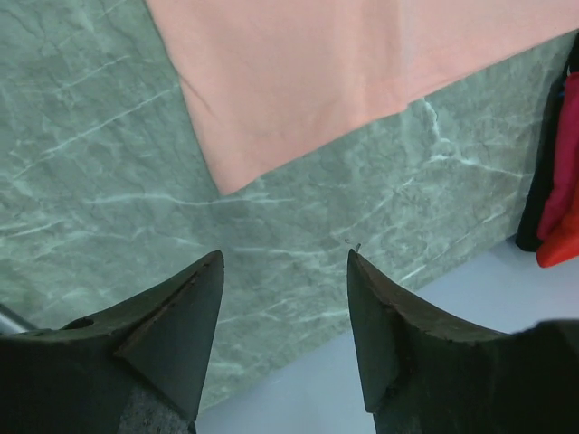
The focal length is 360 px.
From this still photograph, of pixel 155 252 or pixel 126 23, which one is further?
pixel 155 252

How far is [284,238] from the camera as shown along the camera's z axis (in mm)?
280

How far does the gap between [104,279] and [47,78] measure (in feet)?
0.42

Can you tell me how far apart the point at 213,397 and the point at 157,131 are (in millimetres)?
294

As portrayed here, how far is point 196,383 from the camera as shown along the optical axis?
0.11 m

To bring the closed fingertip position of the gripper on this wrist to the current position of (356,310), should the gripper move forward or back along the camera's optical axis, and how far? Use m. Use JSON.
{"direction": "back", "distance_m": 0.026}

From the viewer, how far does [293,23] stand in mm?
191

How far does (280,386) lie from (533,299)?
0.30 meters

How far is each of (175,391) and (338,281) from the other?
261 mm

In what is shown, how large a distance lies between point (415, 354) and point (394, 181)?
246mm

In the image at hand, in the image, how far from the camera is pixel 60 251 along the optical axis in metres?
0.21

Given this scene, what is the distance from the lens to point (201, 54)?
0.18 metres

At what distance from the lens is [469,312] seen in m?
0.41

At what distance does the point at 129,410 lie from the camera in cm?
7.0

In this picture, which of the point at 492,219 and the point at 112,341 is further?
the point at 492,219

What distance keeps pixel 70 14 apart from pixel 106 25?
1.4cm

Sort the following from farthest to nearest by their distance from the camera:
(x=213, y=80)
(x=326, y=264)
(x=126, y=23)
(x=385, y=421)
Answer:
(x=326, y=264)
(x=213, y=80)
(x=126, y=23)
(x=385, y=421)

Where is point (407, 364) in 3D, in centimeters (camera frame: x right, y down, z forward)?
(2.1, 2.8, 6.7)

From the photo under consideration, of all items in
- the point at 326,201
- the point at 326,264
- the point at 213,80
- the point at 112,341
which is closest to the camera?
the point at 112,341

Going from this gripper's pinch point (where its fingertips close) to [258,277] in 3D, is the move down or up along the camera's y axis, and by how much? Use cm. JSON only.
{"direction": "down", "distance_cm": 3.2}

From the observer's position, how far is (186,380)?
0.331 feet

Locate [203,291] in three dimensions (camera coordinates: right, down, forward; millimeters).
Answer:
(-31, 25, 117)

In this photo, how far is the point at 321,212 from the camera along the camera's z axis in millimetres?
280

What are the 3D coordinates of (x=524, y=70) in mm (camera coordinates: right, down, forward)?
(184, -117, 284)

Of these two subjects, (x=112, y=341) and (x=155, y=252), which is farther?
(x=155, y=252)

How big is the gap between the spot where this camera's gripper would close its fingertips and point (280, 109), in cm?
10.6

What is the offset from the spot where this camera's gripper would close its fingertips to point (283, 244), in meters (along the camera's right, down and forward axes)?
(-0.005, 0.005, 0.134)
